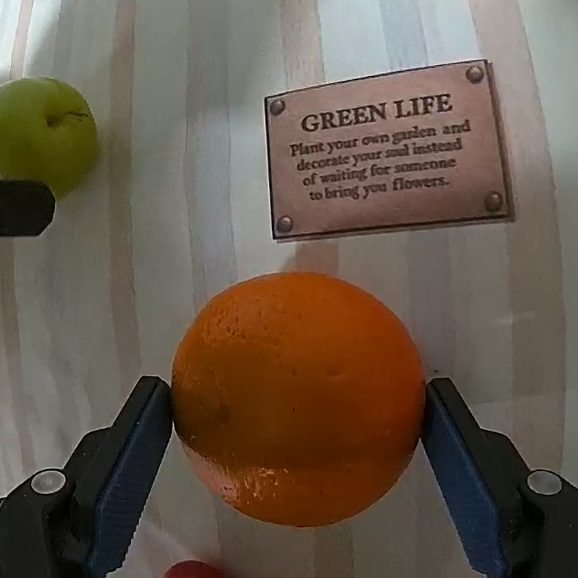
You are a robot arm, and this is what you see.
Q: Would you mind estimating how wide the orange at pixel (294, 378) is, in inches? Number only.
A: 2.3
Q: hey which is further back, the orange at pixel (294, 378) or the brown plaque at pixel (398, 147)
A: brown plaque
